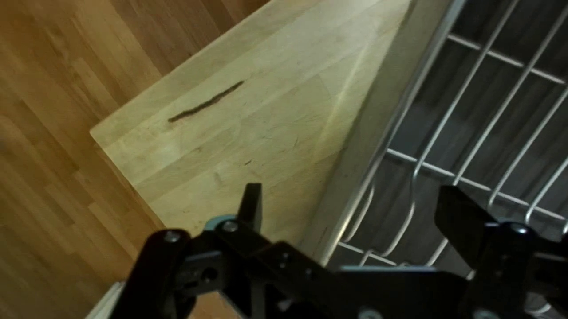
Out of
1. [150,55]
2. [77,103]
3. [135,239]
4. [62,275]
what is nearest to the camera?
[150,55]

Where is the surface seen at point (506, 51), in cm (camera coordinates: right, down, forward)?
(14.4, -7.2, 21.4)

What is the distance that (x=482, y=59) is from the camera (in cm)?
21.6

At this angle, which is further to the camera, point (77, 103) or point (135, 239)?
point (135, 239)

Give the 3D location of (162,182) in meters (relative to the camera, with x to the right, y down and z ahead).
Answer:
(-0.126, 0.022, 0.329)

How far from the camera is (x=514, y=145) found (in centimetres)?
23.5

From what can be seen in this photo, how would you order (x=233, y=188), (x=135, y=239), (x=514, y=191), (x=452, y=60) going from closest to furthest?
(x=452, y=60) → (x=514, y=191) → (x=233, y=188) → (x=135, y=239)

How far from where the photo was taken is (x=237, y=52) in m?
0.274

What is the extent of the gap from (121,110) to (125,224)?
135.5 centimetres

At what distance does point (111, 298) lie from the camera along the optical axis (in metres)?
1.518

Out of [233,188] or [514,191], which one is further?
[233,188]

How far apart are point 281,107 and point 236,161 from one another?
0.069 metres

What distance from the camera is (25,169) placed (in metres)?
1.433

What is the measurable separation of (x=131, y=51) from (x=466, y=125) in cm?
118.9

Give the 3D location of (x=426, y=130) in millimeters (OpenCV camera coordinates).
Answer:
(103, -23, 241)

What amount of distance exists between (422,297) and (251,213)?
66mm

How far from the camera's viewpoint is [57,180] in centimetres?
144.2

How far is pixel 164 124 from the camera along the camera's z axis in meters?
0.305

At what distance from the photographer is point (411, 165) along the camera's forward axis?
25.3cm

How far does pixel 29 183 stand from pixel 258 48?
1652 mm

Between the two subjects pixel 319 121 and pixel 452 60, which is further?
pixel 319 121

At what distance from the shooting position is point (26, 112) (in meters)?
1.303

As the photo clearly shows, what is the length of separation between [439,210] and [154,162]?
10.35 inches
